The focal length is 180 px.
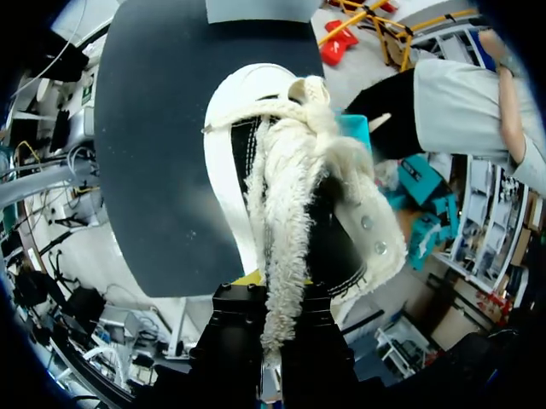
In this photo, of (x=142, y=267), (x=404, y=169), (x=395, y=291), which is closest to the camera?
(x=142, y=267)

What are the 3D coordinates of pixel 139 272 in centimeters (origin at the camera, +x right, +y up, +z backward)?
(-42.4, -22.6, -42.8)

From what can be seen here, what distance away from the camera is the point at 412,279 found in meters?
2.137

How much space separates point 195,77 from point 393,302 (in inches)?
138.14

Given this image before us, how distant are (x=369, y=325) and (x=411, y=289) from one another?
2.473m

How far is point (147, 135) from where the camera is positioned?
0.348m

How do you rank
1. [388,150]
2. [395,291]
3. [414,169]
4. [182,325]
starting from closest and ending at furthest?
[388,150] → [182,325] → [414,169] → [395,291]

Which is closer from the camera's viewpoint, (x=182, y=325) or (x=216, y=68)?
(x=216, y=68)

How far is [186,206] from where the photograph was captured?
16.42 inches

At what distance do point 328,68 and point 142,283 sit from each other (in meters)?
1.670

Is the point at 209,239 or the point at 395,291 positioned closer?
the point at 209,239

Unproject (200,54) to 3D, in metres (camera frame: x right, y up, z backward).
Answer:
(-0.185, 0.378, -0.317)

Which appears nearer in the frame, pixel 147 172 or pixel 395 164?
pixel 147 172

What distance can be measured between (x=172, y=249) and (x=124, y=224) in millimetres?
167

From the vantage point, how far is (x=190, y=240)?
0.441 metres

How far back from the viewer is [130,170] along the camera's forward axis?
1.173ft

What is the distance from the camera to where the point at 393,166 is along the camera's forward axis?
1230mm

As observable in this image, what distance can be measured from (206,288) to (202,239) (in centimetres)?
17.6

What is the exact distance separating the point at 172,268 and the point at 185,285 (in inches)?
2.81

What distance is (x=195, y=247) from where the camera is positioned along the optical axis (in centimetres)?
44.9

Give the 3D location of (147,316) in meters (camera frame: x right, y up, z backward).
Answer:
(-1.230, -1.132, -1.178)

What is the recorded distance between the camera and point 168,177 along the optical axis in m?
0.389

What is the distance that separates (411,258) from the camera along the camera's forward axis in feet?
3.379
